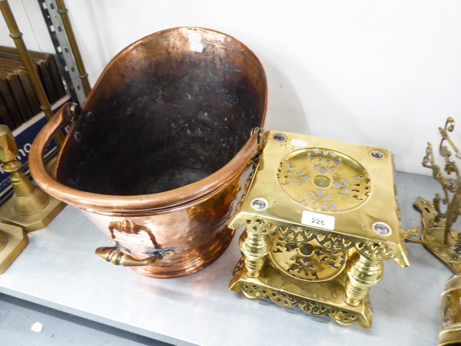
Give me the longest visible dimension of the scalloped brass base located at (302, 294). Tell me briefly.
Approximately 8.4 inches.

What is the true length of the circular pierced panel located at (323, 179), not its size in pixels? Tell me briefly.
I'd put the circular pierced panel located at (323, 179) at 5.1 inches.

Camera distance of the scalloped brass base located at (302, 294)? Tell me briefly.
25.7 inches, roughly.

